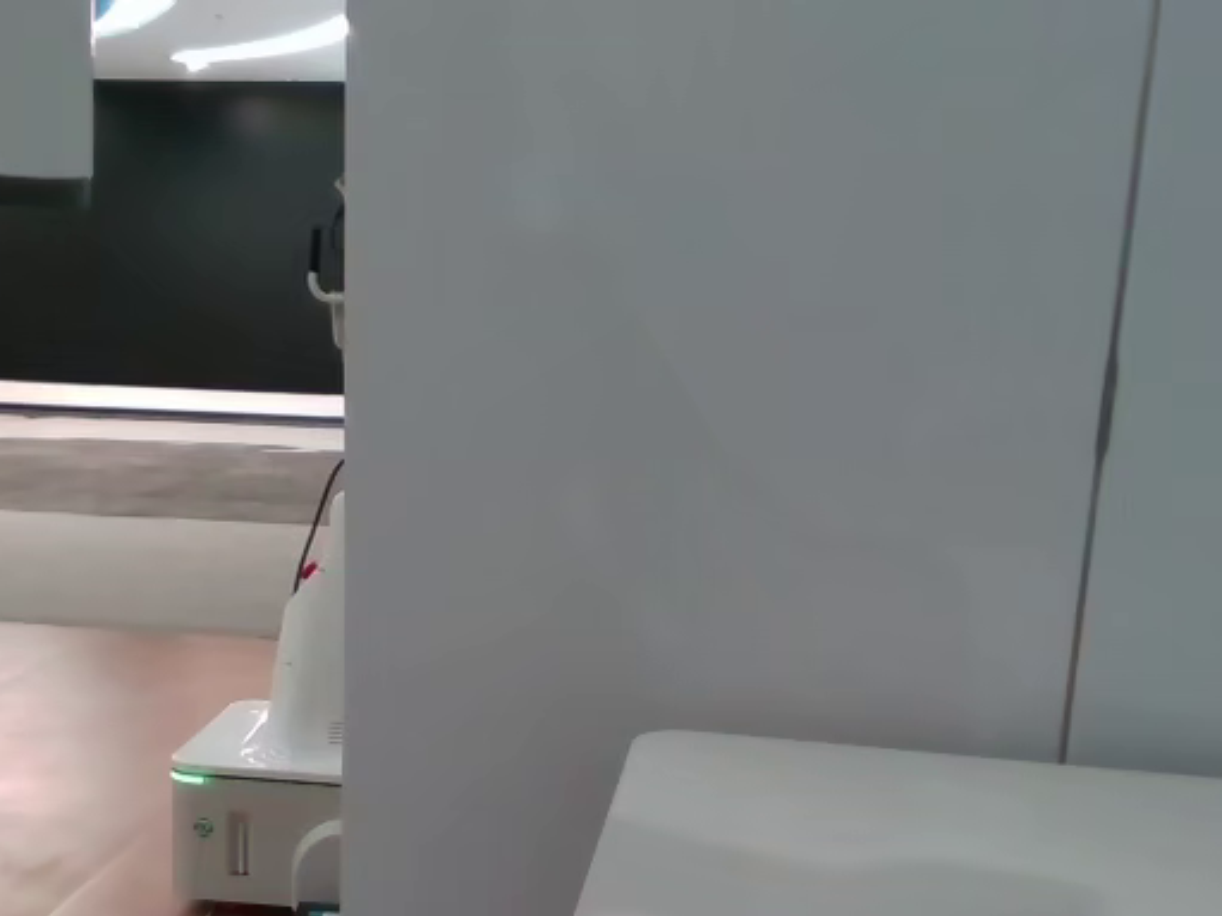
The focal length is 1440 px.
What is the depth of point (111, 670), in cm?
377.5
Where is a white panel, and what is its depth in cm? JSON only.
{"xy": [721, 357], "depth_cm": 74.5}
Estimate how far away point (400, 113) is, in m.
0.746
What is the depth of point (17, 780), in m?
2.934
